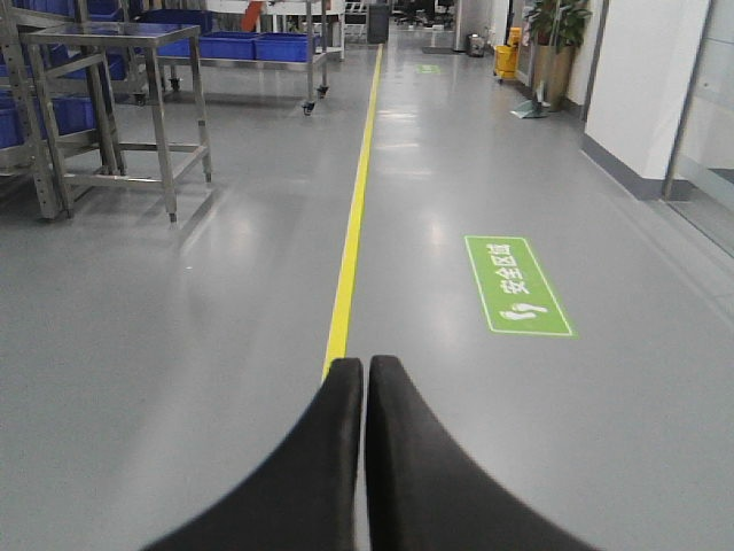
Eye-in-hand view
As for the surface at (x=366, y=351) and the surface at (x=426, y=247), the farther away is the surface at (x=426, y=247).
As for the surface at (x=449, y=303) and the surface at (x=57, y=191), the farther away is the surface at (x=57, y=191).
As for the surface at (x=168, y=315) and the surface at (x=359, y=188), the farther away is the surface at (x=359, y=188).
